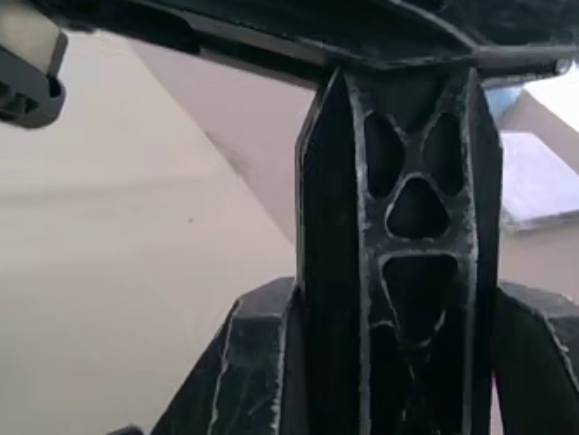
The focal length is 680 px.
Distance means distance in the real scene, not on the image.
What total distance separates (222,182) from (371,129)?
12.39 inches

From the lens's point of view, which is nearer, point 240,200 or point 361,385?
point 361,385

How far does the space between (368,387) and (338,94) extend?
0.037 meters

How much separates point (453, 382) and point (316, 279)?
0.075 feet

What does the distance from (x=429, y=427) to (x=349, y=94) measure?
4.5cm

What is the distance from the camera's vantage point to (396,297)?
8.6 cm

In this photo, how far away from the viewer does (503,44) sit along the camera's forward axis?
0.257 feet

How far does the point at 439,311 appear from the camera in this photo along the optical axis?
0.285 ft

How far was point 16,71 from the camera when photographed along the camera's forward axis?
0.288 feet

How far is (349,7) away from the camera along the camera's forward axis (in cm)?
7.5

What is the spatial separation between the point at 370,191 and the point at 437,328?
0.020 meters

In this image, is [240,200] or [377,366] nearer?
[377,366]

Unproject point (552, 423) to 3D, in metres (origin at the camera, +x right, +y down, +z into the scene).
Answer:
(0.028, 0.022, 0.070)

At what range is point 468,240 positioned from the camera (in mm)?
87

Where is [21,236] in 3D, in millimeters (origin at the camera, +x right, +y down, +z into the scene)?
(-118, 8, 314)

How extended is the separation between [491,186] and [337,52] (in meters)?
0.028

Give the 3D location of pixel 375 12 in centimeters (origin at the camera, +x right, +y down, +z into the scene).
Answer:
(1.0, -2.3, 7.6)

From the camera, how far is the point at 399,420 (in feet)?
0.288

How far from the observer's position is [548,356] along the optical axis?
0.236ft

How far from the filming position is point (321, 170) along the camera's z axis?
8.4 cm
